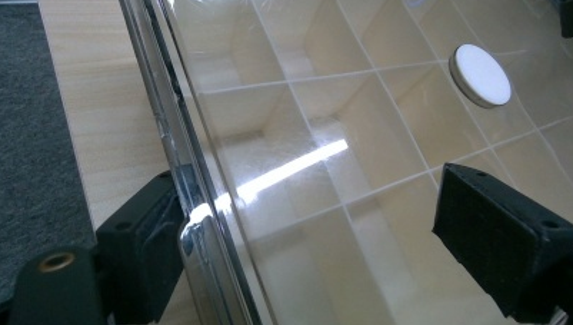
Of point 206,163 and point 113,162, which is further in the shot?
point 113,162

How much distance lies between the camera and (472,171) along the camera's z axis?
8.8 centimetres

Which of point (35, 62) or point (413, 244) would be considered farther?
point (35, 62)

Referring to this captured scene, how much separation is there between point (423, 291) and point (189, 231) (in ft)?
0.502

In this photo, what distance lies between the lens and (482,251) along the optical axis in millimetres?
77

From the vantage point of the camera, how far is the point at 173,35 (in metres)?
0.081

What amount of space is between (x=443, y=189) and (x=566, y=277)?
0.036 metres

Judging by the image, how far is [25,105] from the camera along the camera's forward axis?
2.460 ft

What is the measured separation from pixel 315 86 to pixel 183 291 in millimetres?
119

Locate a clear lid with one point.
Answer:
(357,155)

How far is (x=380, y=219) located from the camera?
0.188 m

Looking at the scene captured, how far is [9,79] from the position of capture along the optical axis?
759 mm

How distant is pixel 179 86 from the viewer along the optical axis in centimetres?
7.7

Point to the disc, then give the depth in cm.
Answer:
(480, 75), 14.6 cm

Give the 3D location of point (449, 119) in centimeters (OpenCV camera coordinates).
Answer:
(10.7, -2.8, 20.1)

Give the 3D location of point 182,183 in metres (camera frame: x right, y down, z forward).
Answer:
(-0.026, 0.005, 0.077)

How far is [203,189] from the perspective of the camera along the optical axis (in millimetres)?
75

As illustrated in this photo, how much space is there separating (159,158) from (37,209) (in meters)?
0.713

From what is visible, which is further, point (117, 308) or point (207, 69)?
point (207, 69)
